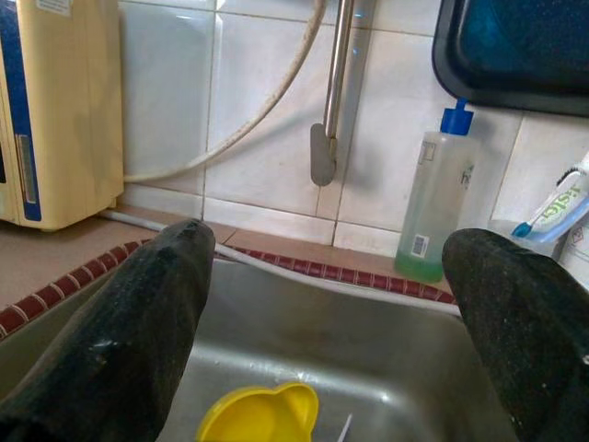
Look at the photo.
The scene depth at the spot at (502, 147) is 45.4 centimetres.
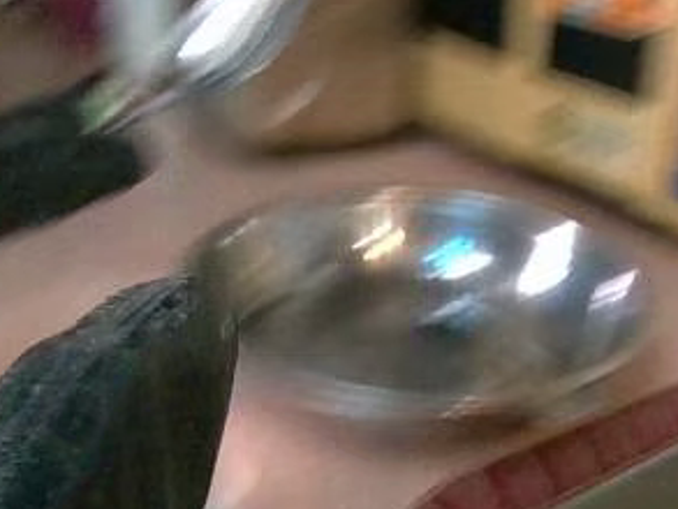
The scene depth at the spot at (646, 484) is 29.2 centimetres.
